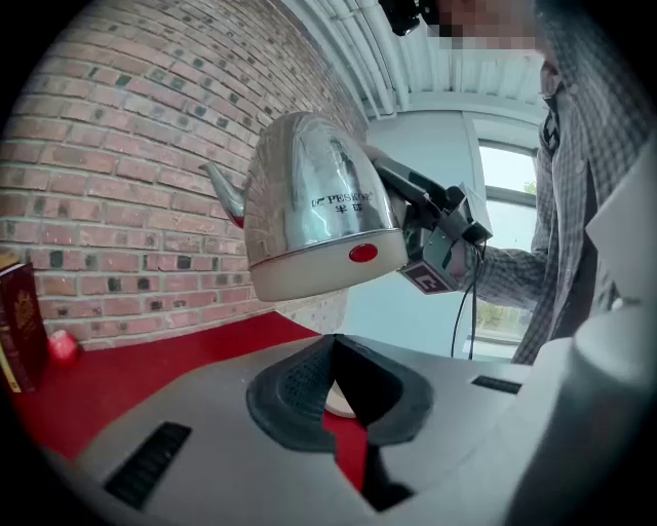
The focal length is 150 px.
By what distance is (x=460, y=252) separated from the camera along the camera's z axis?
16.7 cm

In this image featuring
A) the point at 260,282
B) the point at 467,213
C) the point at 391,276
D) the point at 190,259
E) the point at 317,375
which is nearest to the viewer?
the point at 317,375

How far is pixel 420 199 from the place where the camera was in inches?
6.45

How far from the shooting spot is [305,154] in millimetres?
99

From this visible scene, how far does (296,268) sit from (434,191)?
18.9cm

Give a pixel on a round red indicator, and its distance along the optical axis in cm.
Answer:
[363, 252], 9.6 cm

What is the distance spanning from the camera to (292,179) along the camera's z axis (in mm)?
98

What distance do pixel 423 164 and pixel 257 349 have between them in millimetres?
1747

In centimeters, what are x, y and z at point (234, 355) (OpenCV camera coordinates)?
(-26.4, 26.4, 34.9)

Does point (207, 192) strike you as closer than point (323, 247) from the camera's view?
No

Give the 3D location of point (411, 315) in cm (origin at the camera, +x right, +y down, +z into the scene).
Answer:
(71.8, 49.3, 124.4)

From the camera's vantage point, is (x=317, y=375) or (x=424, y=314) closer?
(x=317, y=375)

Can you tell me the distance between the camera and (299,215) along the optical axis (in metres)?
0.10

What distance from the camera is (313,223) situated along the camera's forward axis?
0.310 ft

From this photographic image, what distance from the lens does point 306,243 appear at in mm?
93

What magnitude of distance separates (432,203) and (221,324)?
0.67 meters

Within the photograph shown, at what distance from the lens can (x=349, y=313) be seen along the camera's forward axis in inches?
59.87

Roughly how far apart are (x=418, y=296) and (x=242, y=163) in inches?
57.82
